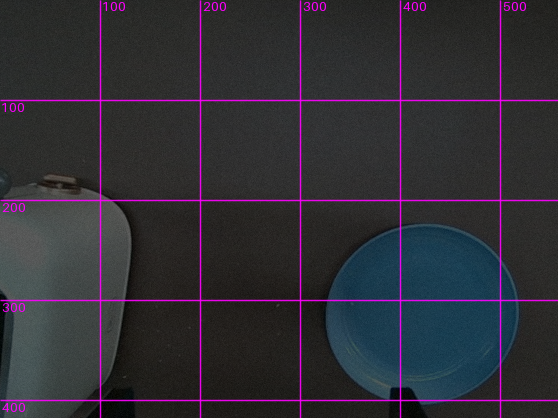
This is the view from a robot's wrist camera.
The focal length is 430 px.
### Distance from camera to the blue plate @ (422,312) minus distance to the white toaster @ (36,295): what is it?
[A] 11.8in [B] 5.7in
B

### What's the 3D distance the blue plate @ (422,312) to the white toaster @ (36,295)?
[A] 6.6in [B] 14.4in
B

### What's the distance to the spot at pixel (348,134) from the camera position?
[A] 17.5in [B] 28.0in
A

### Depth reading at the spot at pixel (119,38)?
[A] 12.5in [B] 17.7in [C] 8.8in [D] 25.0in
B

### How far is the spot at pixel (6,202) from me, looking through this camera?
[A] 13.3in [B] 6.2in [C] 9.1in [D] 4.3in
A

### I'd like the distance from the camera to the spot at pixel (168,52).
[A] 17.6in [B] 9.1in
A

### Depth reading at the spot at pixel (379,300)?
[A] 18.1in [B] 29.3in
A

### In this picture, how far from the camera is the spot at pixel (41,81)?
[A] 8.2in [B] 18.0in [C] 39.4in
B

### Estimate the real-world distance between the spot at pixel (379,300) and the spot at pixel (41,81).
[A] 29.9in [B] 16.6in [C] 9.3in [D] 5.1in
B

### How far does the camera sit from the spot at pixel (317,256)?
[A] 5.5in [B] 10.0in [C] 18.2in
C

